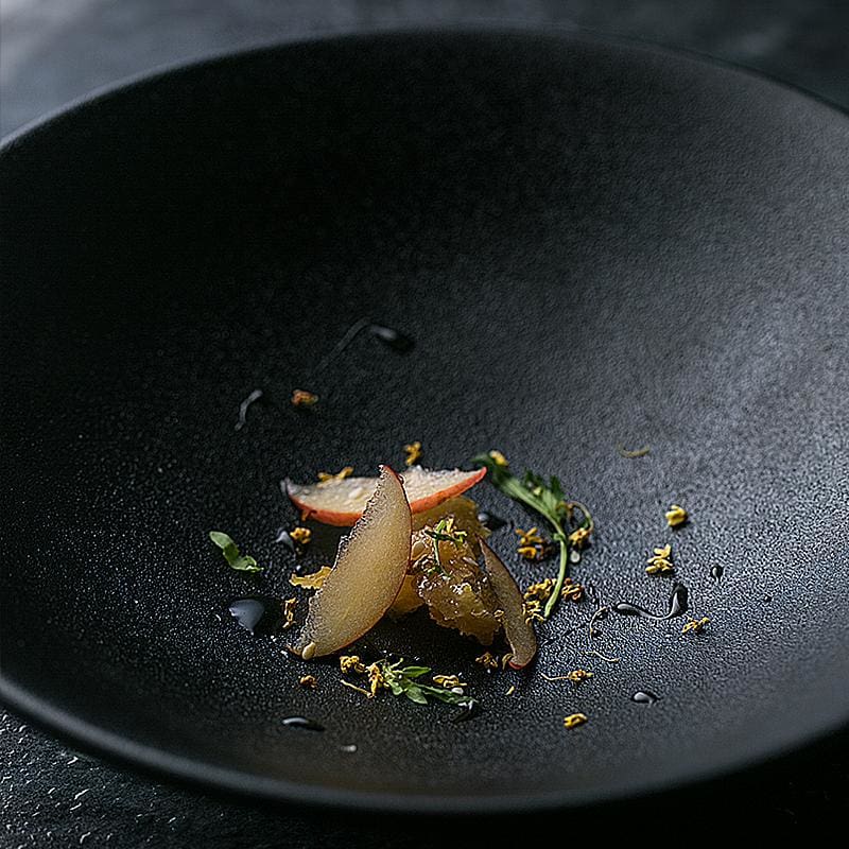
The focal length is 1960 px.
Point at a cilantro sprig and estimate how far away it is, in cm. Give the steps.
Location: (546, 508)
Opposite edges: (497, 451), (565, 578)
Span in pixels = √((565 − 497)² + (578 − 451)²) = 144 px
Actual span ≈ 4.4 cm
Depth = focal length × actual span / span in pixels = 1960 × 4.4 / 144 = 59.9 cm
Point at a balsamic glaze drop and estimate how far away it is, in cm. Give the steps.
Location: (644, 613)
Opposite edges: (614, 612), (687, 601)
Span in pixels = √((687 − 614)² + (612 − 601)²) = 74 px
Actual span ≈ 2.1 cm
Depth = focal length × actual span / span in pixels = 1960 × 2.1 / 74 = 55.6 cm
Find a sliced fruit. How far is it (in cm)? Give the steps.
Location: (360, 491)
Opposite edges: (294, 504), (485, 472)
Span in pixels = √((485 − 294)² + (504 − 472)²) = 194 px
Actual span ≈ 5.8 cm
Depth = focal length × actual span / span in pixels = 1960 × 5.8 / 194 = 58.6 cm
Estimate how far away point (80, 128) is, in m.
0.625
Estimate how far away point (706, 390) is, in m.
0.618
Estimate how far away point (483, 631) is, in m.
0.544
